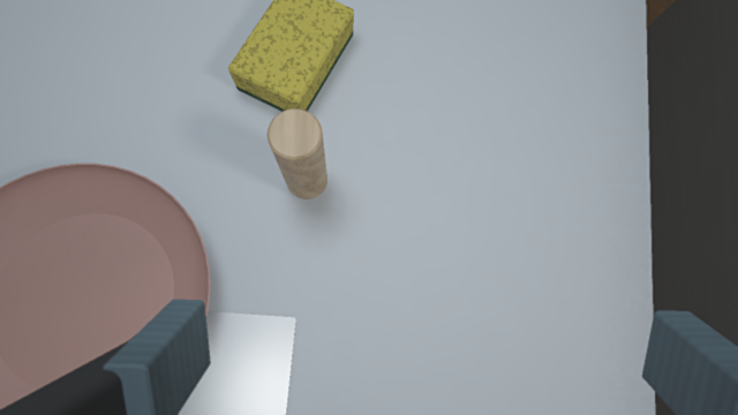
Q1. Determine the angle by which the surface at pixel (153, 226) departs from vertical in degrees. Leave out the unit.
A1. 66

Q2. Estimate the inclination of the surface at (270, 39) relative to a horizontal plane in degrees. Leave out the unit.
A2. 0

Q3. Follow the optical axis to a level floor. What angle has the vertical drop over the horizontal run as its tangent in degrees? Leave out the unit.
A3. 75

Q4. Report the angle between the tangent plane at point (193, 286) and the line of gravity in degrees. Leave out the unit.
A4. 60

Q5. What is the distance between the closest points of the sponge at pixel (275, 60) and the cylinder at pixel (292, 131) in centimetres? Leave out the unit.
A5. 3.5

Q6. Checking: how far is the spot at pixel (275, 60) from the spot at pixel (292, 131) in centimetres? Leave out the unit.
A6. 10.4

